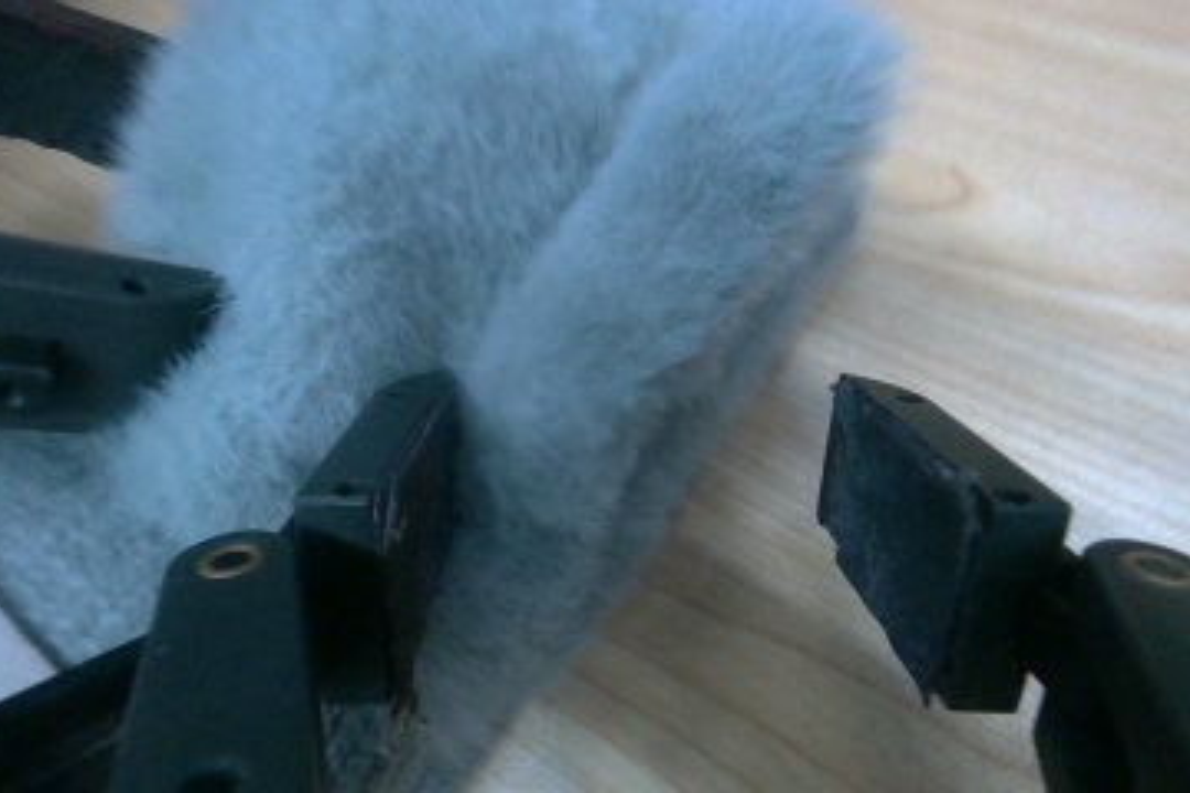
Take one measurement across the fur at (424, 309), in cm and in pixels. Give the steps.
Real size ≈ 12.1 cm
Edge pixels: (137, 108), (683, 492)
Apparent size = √((683 − 137)² + (492 − 108)²) = 668 px
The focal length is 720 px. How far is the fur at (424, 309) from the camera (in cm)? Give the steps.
Distance from the camera = focal length × real size ÷ apparent size = 720 × 12.1 ÷ 668 = 13.0 cm
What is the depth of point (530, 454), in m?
0.11
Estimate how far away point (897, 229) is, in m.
0.15
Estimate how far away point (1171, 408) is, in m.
0.13
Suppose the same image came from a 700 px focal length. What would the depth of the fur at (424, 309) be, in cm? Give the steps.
Distance from the camera = focal length × real size ÷ apparent size = 700 × 12.1 ÷ 668 = 12.7 cm
